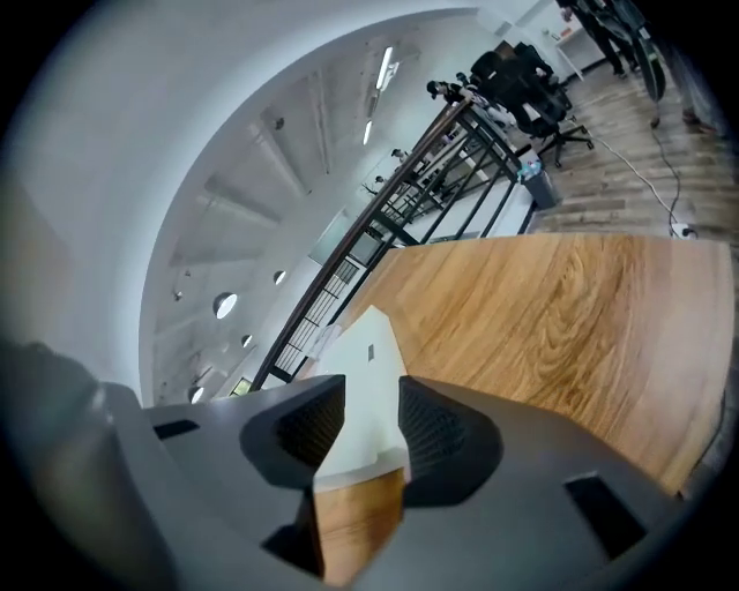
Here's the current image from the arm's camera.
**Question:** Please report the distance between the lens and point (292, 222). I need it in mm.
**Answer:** 5854 millimeters

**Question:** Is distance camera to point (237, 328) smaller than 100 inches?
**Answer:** no

